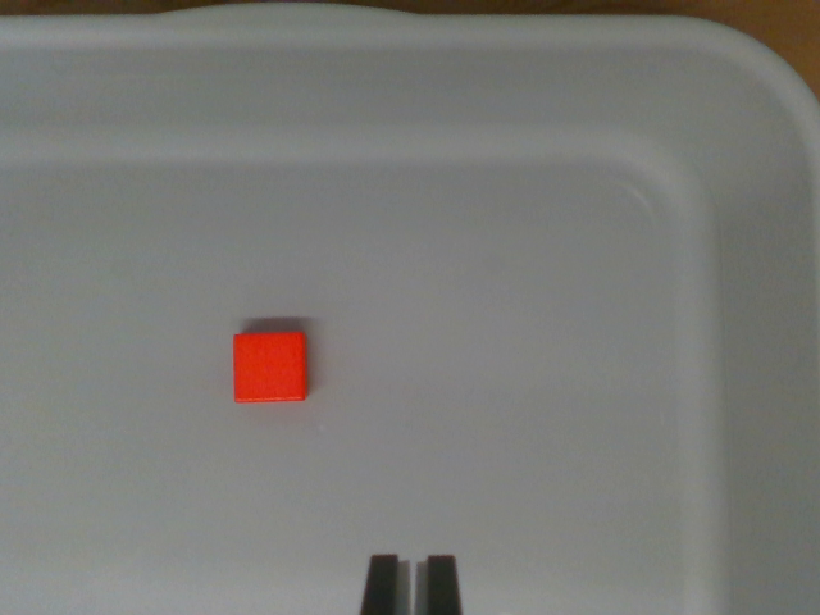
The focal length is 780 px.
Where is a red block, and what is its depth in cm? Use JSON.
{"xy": [269, 359], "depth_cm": 49.9}
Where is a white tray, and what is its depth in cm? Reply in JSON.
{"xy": [531, 229], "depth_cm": 53.0}
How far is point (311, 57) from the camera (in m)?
0.429
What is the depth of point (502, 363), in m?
0.526
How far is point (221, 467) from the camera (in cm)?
51.4
